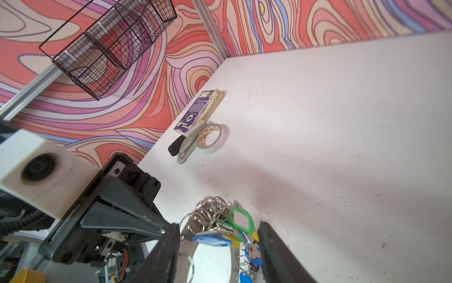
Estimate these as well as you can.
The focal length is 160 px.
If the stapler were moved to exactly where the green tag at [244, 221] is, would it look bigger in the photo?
Yes

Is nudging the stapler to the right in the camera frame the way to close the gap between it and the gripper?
Yes

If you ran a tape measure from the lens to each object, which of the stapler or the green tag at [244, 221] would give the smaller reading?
The green tag

